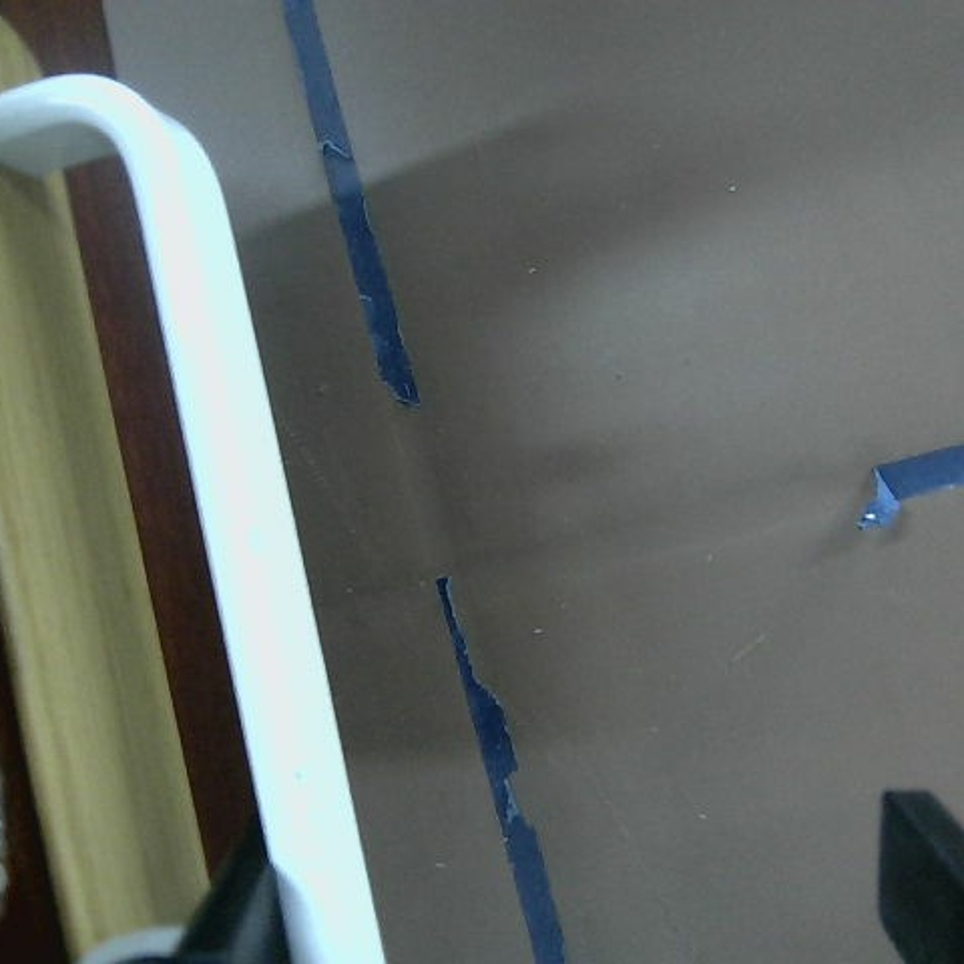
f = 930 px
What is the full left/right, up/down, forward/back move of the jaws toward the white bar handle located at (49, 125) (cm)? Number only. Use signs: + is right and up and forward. (-8.6, 11.6, -0.4)
